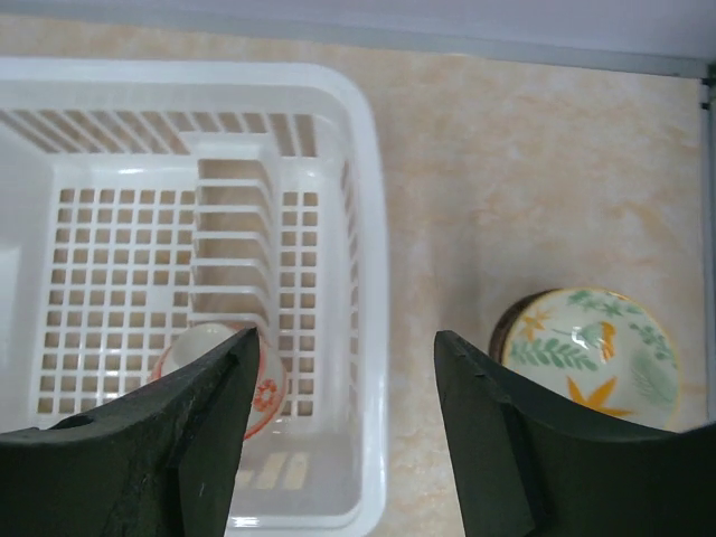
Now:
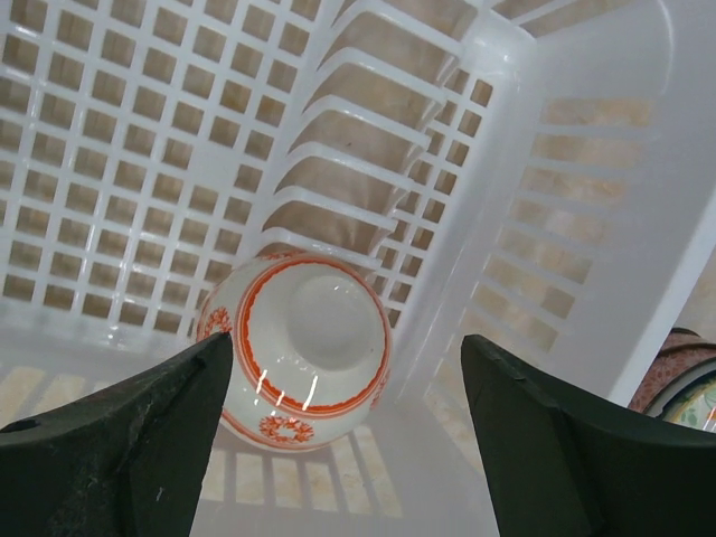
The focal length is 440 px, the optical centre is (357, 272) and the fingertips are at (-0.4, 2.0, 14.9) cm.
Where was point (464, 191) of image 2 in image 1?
[325, 259]
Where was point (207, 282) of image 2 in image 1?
[149, 371]
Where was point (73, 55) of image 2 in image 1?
[59, 267]
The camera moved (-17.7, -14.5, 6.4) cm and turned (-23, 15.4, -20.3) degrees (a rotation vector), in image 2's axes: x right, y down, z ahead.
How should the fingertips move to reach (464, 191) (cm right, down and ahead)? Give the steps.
Same point in image 1: (325, 259)
Lens distortion: small
Corrected for the turn = (325, 259) rotated by (23, -15.4, 20.3) degrees = (234, 30)
Disparity in x = 234 - 464 = -230 px
Pixels from centre = 234 - 357 = -123 px
Depth = (focal length × move right - pixels from centre × move ahead) / disparity = (440 × (-17.7) - (-123) × 6.4) / (-230) = (-7788 - (-787.2)) / (-230) = -7000.8 / (-230) = 30.4 cm
Right of the camera = (x - centre x) × depth / focal length = (464 - 357) × 30.4 / 440 = 7.4 cm
Down from the camera = (y - centre y) × depth / focal length = (191 - 272) × 30.4 / 440 = -5.6 cm
From the fingertips = (right, down, depth) - fingertips = (7.4, -5.6, 30.4) - (-0.4, 2.0, 14.9) = (7.8, -7.6, 15.5) cm
Between the fingers? no
